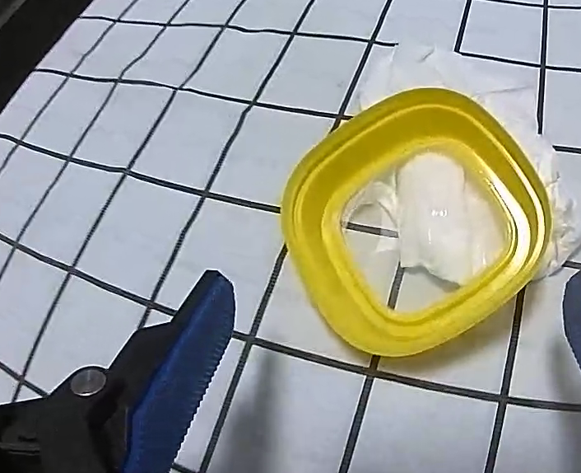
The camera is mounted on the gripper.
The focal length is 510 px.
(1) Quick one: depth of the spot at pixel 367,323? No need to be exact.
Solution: 0.15 metres
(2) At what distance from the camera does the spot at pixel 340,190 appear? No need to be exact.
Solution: 0.16 metres
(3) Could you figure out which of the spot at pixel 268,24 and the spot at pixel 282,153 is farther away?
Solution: The spot at pixel 268,24
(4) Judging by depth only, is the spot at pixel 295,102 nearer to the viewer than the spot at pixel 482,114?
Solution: No
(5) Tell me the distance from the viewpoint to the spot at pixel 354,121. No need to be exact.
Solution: 0.15 metres
